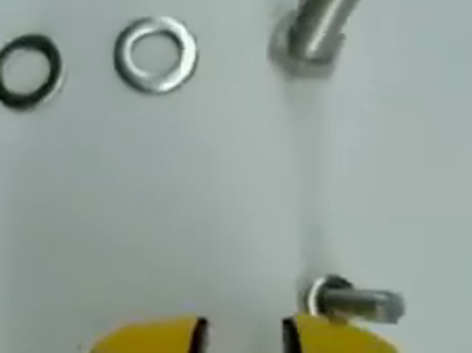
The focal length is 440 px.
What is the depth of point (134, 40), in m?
0.186
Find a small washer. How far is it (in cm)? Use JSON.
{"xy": [142, 79], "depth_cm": 18.0}
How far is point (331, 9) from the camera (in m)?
0.150
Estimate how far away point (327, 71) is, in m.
0.192
